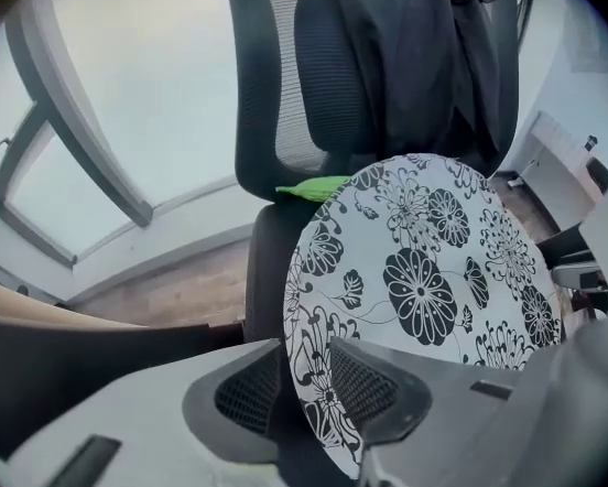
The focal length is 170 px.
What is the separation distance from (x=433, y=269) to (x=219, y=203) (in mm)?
841

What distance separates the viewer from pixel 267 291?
15.7cm

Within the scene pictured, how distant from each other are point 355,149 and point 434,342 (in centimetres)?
22.7

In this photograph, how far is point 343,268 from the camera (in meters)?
0.156

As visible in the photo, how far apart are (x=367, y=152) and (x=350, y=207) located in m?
0.080

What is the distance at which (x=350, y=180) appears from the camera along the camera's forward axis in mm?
188

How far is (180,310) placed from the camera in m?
0.575

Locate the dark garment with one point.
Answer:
(418, 63)

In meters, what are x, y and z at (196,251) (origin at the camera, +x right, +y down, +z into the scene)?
(-0.495, 0.032, 0.686)

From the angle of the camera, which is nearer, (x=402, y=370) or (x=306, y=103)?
(x=402, y=370)

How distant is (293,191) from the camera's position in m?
0.230

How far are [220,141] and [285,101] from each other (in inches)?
26.41

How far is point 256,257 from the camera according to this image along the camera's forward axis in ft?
0.607

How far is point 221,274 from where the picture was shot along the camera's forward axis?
652mm

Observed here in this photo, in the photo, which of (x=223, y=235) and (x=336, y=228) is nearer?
(x=336, y=228)

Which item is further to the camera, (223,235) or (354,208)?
(223,235)

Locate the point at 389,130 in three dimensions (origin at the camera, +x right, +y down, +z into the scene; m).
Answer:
(0.100, -0.134, 0.166)

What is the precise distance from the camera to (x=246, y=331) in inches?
5.52
